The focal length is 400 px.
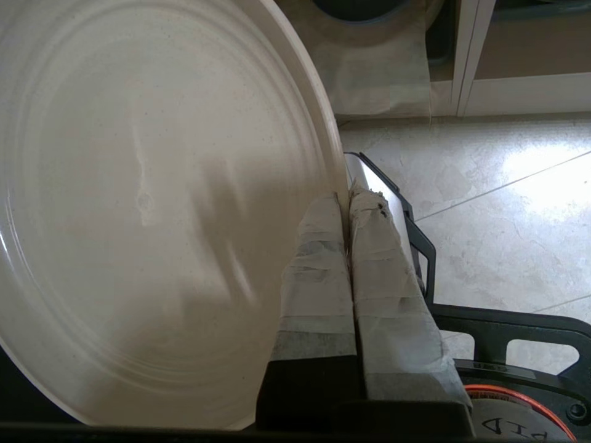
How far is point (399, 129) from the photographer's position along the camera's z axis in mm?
1064

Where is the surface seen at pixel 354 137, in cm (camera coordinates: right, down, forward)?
(16.8, -23.7, 111.1)

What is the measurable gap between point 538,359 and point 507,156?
53.2cm

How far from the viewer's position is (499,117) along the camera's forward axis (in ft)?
3.183

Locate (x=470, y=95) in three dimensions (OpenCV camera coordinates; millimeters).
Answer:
(336, -242, 741)

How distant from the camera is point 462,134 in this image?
1.006 meters

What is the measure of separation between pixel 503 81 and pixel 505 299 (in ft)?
2.014

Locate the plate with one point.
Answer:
(126, 202)

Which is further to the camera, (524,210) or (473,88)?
(524,210)

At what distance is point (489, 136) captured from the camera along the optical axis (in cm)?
98.3

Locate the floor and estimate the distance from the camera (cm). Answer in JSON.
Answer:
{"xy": [563, 202], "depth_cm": 93.6}

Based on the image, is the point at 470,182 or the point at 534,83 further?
the point at 470,182

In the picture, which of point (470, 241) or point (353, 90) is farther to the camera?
point (470, 241)

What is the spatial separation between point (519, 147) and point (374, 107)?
45.5 centimetres

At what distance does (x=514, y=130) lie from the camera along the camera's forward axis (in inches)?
37.81

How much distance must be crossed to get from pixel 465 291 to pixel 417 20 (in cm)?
73.2

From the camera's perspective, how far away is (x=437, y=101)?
79.6cm

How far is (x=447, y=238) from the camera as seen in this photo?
1046mm

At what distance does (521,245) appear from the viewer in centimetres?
98.1
